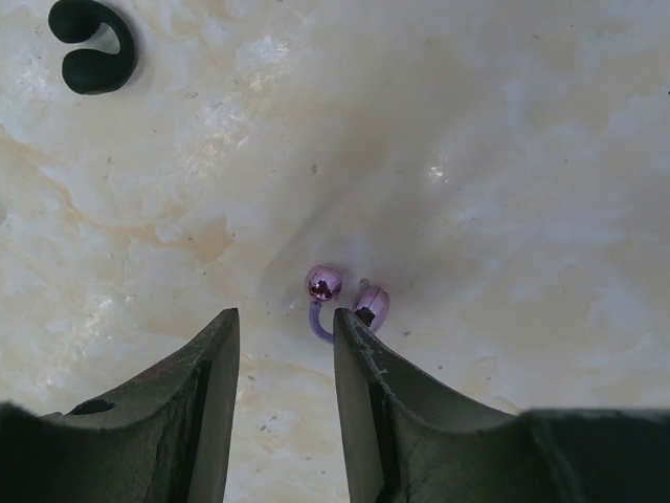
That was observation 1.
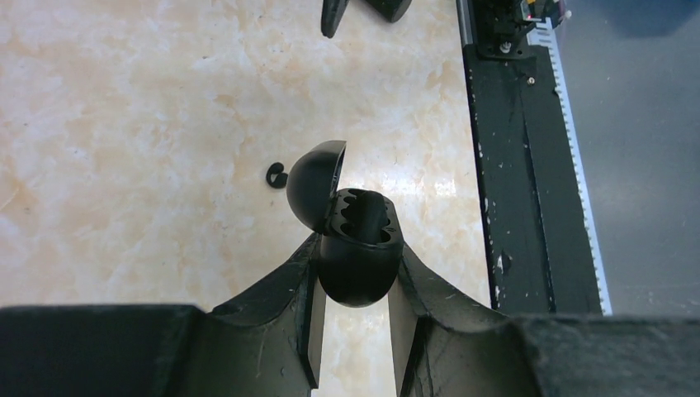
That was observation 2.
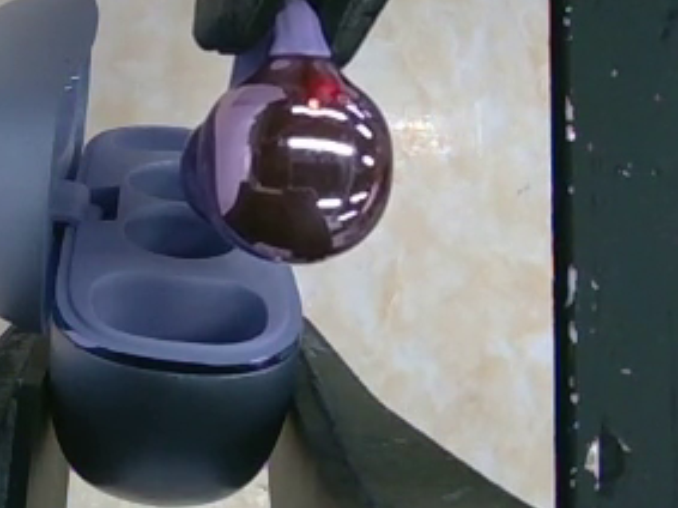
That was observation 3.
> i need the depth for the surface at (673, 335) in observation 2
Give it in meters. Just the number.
0.033
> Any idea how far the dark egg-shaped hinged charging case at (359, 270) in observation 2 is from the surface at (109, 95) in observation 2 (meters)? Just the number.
0.387
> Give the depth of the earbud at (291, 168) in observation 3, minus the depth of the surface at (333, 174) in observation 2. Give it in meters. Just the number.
-0.023
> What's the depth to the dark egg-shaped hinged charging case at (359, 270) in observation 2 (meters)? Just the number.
0.096
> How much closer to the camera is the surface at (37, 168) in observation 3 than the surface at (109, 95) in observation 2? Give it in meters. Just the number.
0.264
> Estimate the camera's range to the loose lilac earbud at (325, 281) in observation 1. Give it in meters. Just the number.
0.159
